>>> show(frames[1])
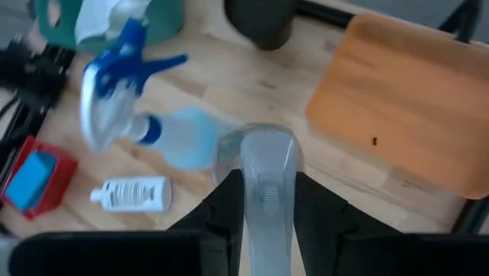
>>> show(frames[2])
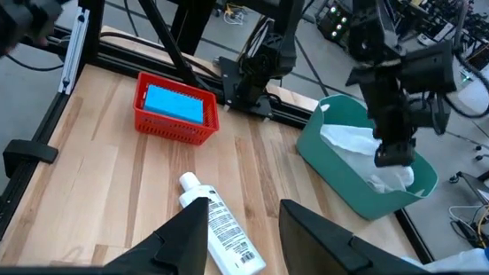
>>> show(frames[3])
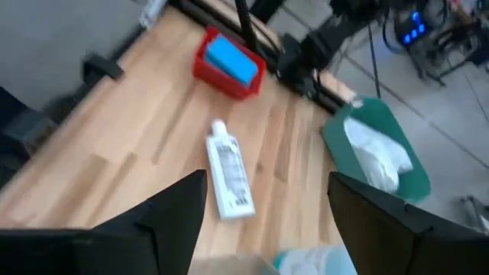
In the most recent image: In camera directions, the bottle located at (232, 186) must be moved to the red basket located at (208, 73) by 5.3cm to the left, 21.7cm up and 8.9cm forward.
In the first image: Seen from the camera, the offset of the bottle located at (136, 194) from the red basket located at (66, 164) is 18.2cm to the right, 5.2cm down and 6.0cm back.
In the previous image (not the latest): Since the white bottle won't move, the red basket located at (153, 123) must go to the right in the image to meet it.
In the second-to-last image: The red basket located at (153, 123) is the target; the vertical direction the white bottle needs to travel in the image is up.
